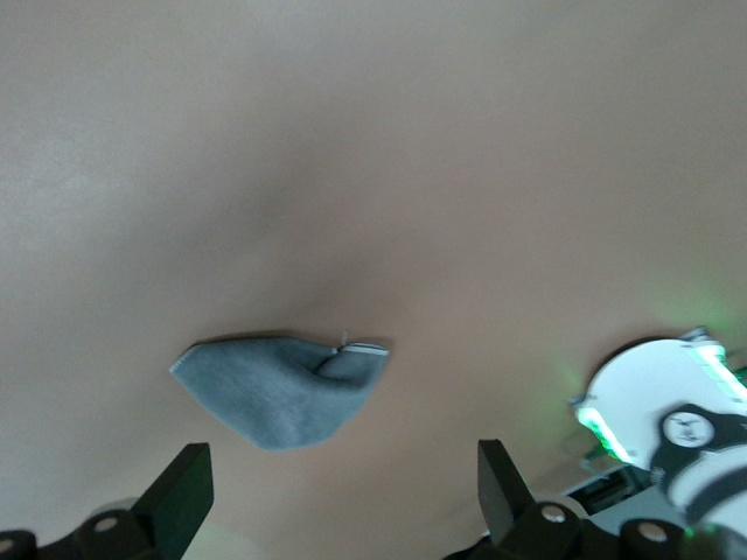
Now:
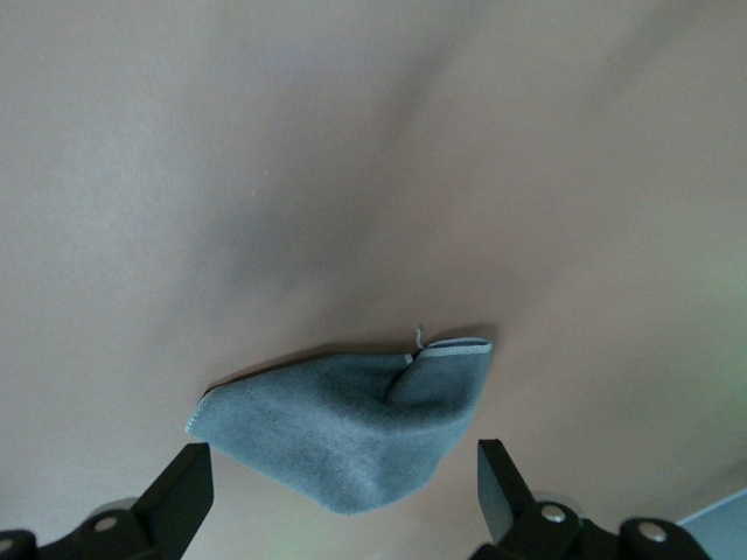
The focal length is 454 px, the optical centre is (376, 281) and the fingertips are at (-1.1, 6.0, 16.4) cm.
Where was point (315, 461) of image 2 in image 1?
[256, 408]
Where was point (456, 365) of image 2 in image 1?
[364, 360]
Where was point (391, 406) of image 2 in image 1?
[319, 376]
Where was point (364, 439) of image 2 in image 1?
[296, 395]
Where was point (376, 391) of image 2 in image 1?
[310, 366]
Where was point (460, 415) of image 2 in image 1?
[360, 392]
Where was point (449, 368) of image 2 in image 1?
[360, 360]
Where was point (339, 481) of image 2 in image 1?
[269, 425]
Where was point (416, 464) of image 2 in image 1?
[324, 422]
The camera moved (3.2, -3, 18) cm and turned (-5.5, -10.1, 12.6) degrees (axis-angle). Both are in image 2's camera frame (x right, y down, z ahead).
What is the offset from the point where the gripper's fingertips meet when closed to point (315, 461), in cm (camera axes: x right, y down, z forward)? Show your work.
Same point in image 1: (256, 408)
Lens distortion: small
With the camera's turn undone = (256, 408) rotated by (5.5, 10.1, -12.6) degrees = (364, 373)
Parallax in y = 373 - 461 = -88 px
Pixels from centre = 373 - 281 = 92 px
Depth = (focal length * move down - pixels from centre * move ahead) / parallax = (454 * (-3) - 92 * 18) / (-88) = (-1362 - 1656) / (-88) = -3018 / (-88) = 34.3 cm
Right of the camera = (x - centre x) * depth / focal length = (315 - 376) * 34.3 / 454 = -4.6 cm
Down from the camera = (y - centre y) * depth / focal length = (461 - 281) * 34.3 / 454 = 13.6 cm
From the fingertips = (right, down, depth) - fingertips = (-4.6, 13.6, 34.3) - (-1.1, 6.0, 16.4) = (-3.5, 7.6, 17.9) cm
Is that point where the fingertips would close? no
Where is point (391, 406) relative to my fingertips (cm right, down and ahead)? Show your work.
Same point in image 1: (319, 376)
Lens distortion: small
With the camera's turn undone = (319, 376) rotated by (5.5, 10.1, -12.6) degrees = (416, 333)
Parallax in y = 333 - 406 = -73 px
Pixels from centre = 333 - 281 = 52 px
Depth = (focal length * move down - pixels from centre * move ahead) / parallax = (454 * (-3) - 52 * 18) / (-73) = (-1362 - 936) / (-73) = -2298 / (-73) = 31.5 cm
Right of the camera = (x - centre x) * depth / focal length = (391 - 376) * 31.5 / 454 = 1.0 cm
Down from the camera = (y - centre y) * depth / focal length = (406 - 281) * 31.5 / 454 = 8.7 cm
From the fingertips = (right, down, depth) - fingertips = (1.0, 8.7, 31.5) - (-1.1, 6.0, 16.4) = (2.1, 2.7, 15.1) cm
Is that point where the fingertips would close? no
